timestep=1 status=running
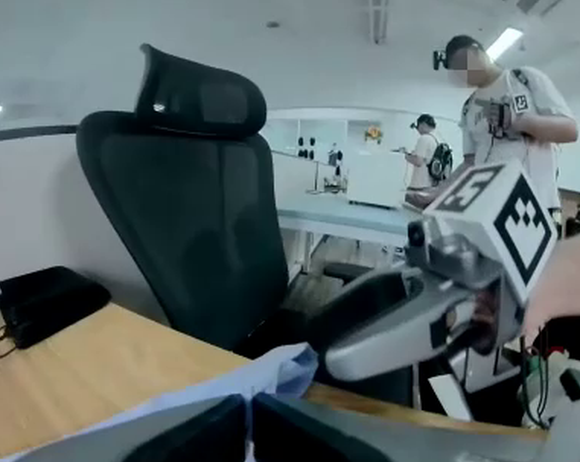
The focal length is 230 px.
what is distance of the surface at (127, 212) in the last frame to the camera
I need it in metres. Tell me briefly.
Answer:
Approximately 0.292 metres.
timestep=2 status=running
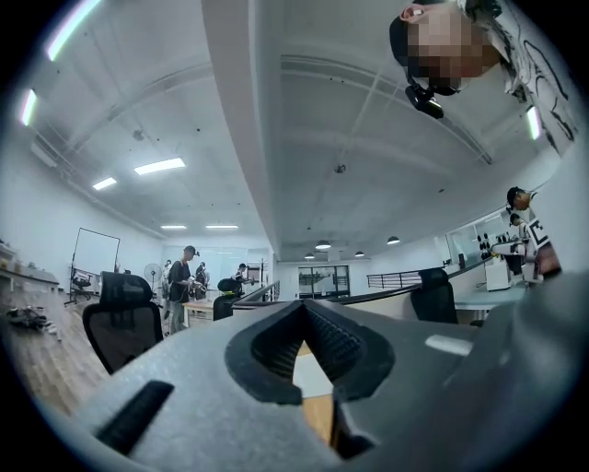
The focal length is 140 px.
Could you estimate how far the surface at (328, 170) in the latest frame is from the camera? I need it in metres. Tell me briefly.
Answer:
3.148 metres.
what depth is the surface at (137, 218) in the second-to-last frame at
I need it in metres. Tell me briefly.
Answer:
It's 0.306 metres away.
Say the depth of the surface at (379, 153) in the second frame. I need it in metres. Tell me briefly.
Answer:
Around 2.593 metres.
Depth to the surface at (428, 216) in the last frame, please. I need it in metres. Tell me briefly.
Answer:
The surface at (428, 216) in the last frame sits about 4.280 metres away.
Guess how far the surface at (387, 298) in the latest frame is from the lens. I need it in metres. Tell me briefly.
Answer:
The surface at (387, 298) in the latest frame sits about 0.902 metres away.
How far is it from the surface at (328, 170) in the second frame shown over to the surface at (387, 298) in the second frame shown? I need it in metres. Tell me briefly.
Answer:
Close to 3.023 metres.
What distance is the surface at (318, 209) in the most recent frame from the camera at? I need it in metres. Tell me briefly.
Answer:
It's roughly 4.866 metres from the lens.
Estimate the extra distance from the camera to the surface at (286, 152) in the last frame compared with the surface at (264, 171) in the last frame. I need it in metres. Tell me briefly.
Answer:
My estimate is 1.355 metres.
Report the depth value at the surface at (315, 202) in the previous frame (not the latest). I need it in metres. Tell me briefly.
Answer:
I'd say 1.157 metres.
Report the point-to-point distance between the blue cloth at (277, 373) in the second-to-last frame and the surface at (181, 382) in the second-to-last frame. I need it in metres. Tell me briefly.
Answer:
About 0.075 metres, straight-line.
